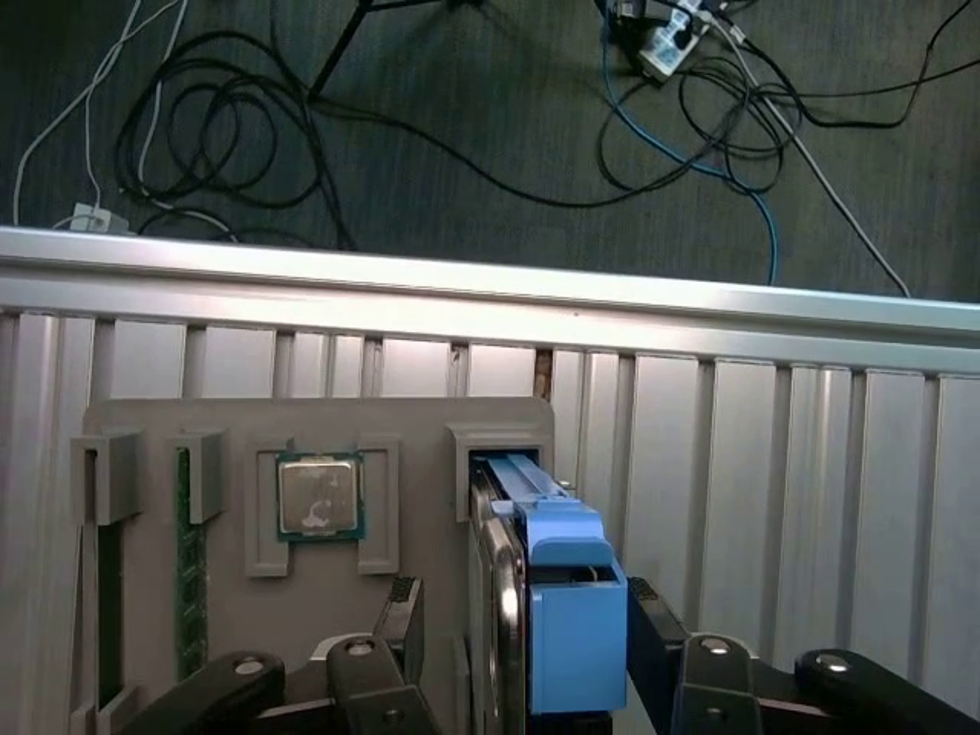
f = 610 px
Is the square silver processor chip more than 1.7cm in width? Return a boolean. True
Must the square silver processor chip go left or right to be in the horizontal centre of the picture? Right.
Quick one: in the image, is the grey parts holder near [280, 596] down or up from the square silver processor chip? Down.
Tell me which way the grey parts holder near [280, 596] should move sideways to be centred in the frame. Right.
